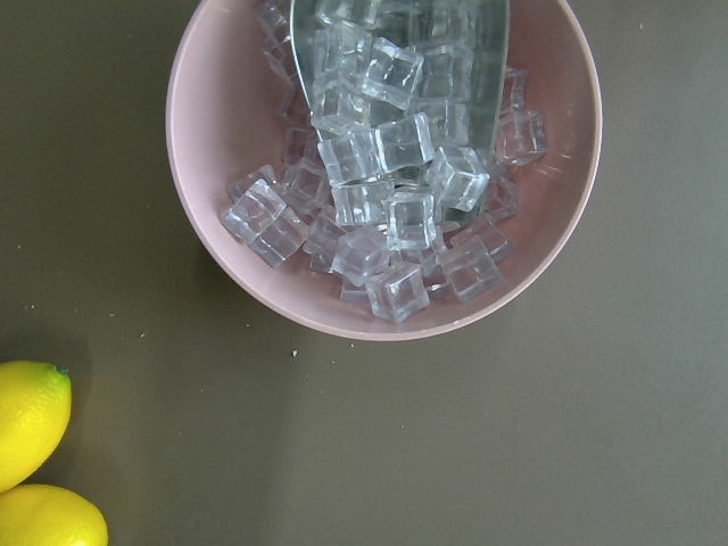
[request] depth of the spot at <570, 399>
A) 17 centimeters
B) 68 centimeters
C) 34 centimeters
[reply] C
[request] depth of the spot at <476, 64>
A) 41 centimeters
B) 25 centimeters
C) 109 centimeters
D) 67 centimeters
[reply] B
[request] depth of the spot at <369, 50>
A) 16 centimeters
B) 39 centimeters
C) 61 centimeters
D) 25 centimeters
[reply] D
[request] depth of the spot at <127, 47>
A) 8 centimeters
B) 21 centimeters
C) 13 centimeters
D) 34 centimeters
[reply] D
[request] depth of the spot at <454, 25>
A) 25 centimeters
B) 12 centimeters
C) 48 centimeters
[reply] A
